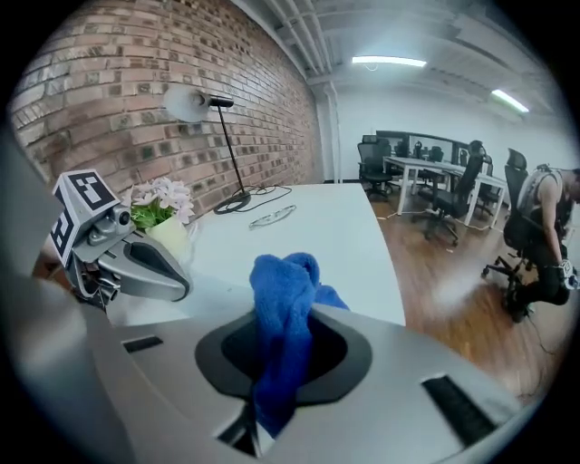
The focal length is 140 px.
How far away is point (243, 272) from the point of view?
0.210 meters

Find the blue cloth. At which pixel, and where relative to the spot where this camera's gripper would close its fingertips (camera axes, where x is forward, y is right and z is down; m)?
(285,298), offset (-0.034, 0.005, -0.015)

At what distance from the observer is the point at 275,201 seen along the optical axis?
0.499m

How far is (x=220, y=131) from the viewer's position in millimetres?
532

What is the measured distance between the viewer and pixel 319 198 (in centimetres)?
45.3

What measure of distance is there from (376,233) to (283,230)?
7.72 inches

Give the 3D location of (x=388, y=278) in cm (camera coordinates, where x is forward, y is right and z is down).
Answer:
(15.3, 13.3, 6.4)

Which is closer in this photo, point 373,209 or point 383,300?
point 383,300

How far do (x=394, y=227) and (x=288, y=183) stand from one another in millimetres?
1434

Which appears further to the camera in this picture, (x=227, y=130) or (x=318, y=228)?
(x=227, y=130)

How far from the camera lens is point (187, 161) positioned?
415 millimetres

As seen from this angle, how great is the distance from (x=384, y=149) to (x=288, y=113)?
7.006 feet

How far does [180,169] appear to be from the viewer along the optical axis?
0.398m

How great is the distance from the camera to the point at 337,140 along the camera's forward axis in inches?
112.43

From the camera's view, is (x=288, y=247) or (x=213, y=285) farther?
(x=288, y=247)

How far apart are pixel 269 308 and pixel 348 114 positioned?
3950mm

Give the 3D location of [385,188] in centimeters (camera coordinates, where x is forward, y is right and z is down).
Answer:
(250.2, 208.2, -90.1)

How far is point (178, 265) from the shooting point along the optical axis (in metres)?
0.148
